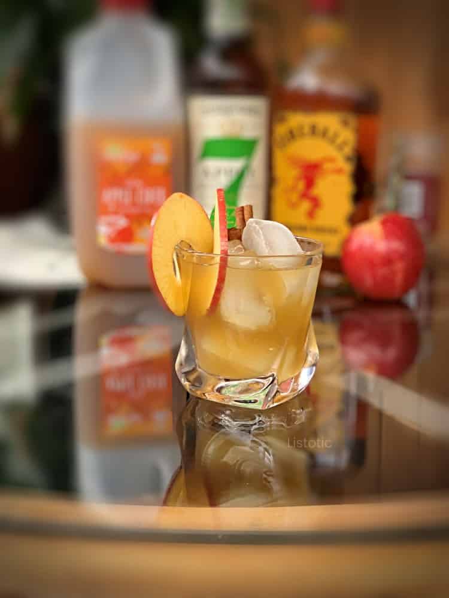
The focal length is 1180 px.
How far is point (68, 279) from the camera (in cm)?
112.6
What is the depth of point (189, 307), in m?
0.69
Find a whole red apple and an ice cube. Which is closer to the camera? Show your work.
Whole red apple: at (384, 256), depth ≈ 99.2 cm
Ice cube: at (244, 302), depth ≈ 66.0 cm
Compare the depths: 66.0 < 99.2
Answer: ice cube
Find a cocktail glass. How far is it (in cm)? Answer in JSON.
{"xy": [249, 325], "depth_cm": 66.4}
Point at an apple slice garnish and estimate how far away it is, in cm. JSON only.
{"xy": [219, 249], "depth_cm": 65.5}
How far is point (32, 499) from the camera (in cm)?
58.7
